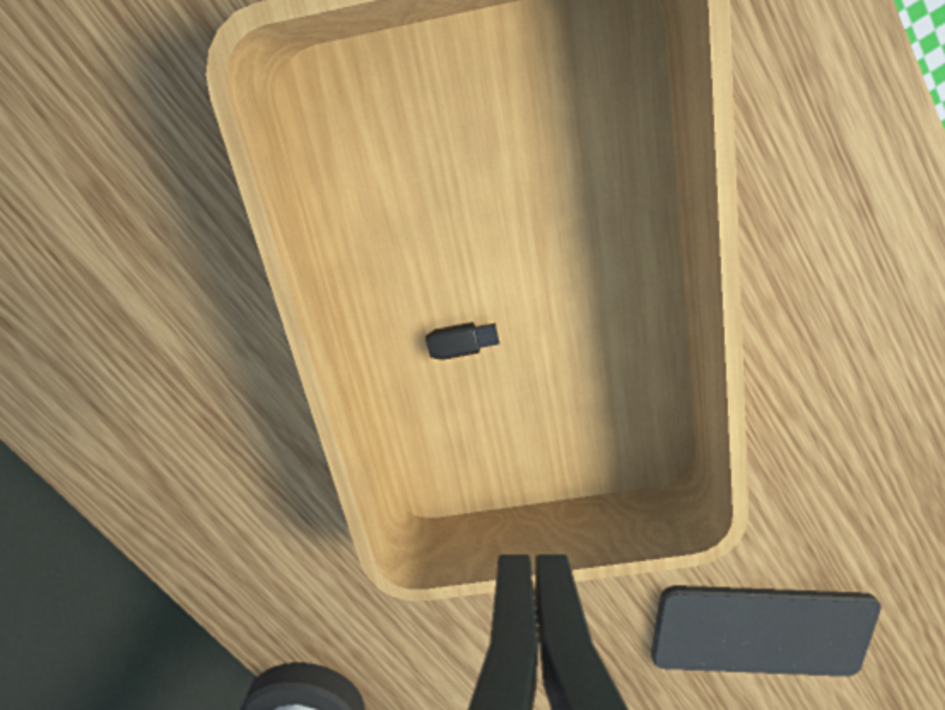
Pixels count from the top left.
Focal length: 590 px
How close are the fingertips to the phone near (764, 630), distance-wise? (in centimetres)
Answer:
34.3
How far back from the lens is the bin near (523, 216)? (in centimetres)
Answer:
31.4
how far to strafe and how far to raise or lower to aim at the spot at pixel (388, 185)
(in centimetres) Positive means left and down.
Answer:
[6.4, -7.3]
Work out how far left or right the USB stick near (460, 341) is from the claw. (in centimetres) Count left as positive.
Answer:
2.7
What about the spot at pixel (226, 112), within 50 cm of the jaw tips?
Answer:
yes
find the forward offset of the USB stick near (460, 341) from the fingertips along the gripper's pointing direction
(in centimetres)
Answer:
19.4
